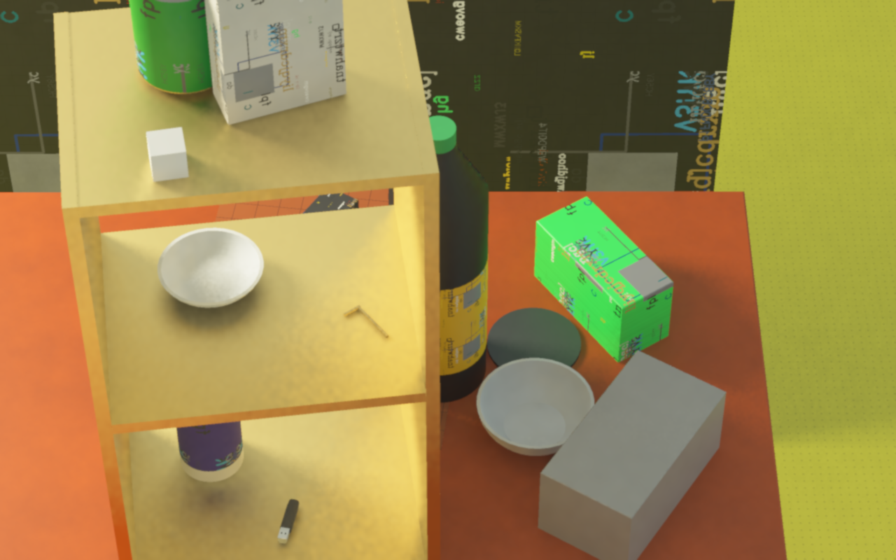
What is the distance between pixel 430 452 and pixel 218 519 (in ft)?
0.858

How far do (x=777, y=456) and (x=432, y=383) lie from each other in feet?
4.342

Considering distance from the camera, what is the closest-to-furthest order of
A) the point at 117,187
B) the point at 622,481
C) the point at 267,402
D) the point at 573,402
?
the point at 117,187, the point at 267,402, the point at 622,481, the point at 573,402

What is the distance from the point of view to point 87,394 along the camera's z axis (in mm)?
2330

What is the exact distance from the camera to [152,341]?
6.665 ft

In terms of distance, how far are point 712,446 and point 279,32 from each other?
0.674m

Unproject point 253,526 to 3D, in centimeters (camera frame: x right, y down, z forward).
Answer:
(-17.2, 21.7, 221.2)

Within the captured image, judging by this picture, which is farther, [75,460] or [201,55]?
[75,460]

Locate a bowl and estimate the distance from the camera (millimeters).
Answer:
(533, 404), 2317 millimeters

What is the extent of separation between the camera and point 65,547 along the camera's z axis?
221.2 cm

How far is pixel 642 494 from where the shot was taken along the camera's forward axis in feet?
7.056

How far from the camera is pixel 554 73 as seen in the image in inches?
108.30

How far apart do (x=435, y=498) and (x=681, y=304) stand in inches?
16.56

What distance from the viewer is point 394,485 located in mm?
2243

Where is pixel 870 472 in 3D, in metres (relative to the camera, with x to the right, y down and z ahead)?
(0.541, 0.246, 3.211)

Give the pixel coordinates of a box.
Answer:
[603,278]

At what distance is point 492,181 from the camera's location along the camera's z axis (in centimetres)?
287.5

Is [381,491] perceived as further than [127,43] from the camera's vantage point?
Yes

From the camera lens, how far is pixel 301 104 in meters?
1.861
